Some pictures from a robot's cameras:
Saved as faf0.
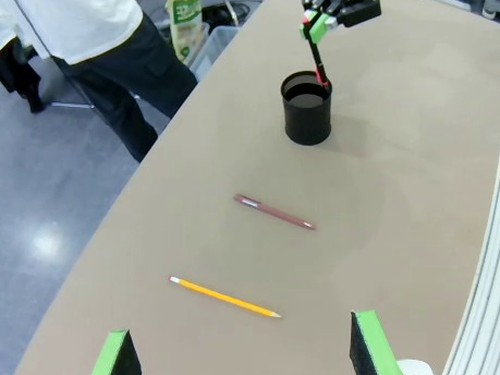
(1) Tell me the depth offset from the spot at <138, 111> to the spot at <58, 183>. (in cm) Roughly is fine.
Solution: It's 42 centimetres farther away.
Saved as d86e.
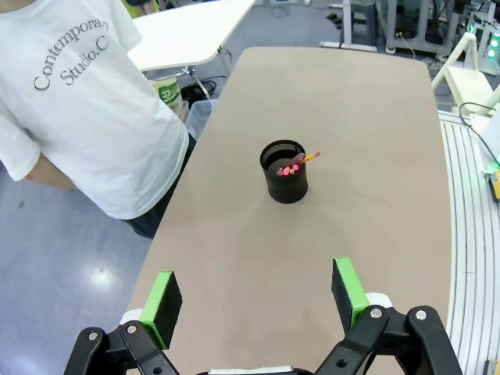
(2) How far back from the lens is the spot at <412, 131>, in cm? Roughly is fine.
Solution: That's 59 centimetres.
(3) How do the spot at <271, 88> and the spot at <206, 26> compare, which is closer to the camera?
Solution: Looks like the spot at <271, 88>.
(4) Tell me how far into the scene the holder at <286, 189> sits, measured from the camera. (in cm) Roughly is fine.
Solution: Depth: 52 centimetres.
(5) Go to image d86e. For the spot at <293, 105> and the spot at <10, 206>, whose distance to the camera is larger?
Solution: The spot at <10, 206>, I'd say.
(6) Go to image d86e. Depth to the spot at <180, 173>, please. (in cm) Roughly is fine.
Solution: It's roughly 84 centimetres from the lens.
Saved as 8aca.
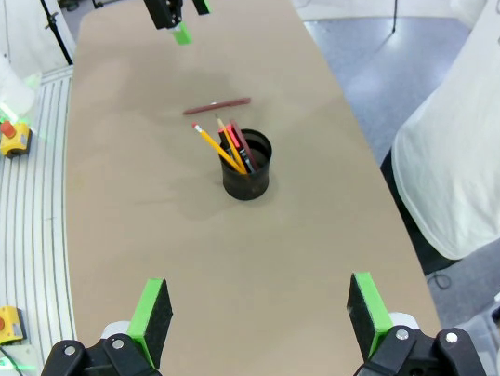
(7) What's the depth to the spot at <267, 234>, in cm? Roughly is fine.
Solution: It's about 56 centimetres away.
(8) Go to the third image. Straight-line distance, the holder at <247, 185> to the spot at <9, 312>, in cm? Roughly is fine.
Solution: Around 59 centimetres, point to point.
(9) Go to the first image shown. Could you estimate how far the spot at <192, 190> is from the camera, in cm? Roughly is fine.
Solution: Roughly 67 centimetres.
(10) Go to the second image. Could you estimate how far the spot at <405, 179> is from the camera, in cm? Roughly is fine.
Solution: Approximately 53 centimetres.
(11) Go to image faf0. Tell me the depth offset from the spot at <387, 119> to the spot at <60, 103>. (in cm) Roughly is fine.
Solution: Just about 159 centimetres.
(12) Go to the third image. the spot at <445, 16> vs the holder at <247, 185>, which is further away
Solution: That would be the spot at <445, 16>.
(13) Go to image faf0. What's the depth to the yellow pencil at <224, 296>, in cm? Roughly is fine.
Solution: Its depth is about 57 centimetres.
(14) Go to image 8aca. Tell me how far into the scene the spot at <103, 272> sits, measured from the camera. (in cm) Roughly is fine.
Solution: That's 53 centimetres.
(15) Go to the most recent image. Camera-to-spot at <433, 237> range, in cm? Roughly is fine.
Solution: About 66 centimetres.
